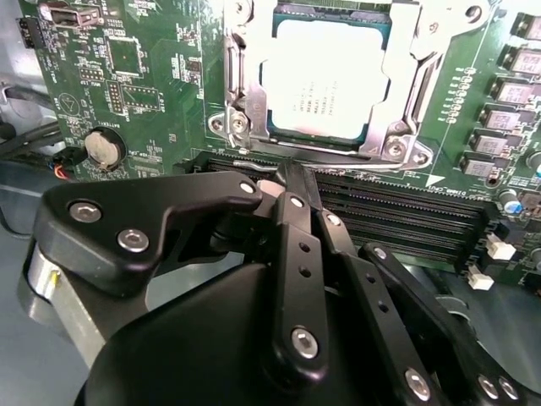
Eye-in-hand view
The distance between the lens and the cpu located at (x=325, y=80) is 132 millimetres.
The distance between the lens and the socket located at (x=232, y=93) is 147 millimetres.
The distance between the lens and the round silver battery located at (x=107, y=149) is 182 millimetres.
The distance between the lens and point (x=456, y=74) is 126 millimetres.
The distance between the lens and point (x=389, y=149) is 142 millimetres.
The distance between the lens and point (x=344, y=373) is 71 millimetres.
